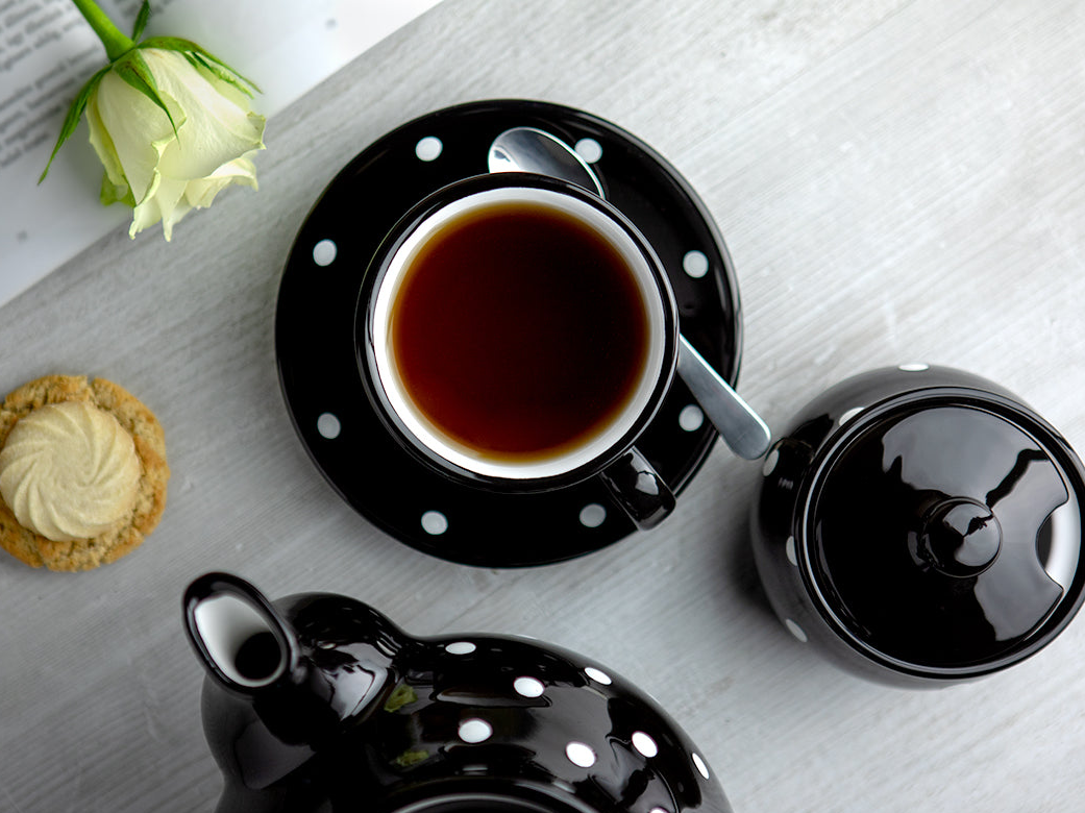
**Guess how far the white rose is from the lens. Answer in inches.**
13.8 in

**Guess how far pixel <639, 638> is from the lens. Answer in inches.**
15.2 in

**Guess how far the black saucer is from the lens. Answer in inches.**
14.3 in

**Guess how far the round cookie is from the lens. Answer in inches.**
14.9 in

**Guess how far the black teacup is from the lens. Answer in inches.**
13.8 in

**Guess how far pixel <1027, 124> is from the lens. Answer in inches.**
15.2 in

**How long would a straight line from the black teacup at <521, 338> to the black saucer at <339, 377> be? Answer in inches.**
2.5 in

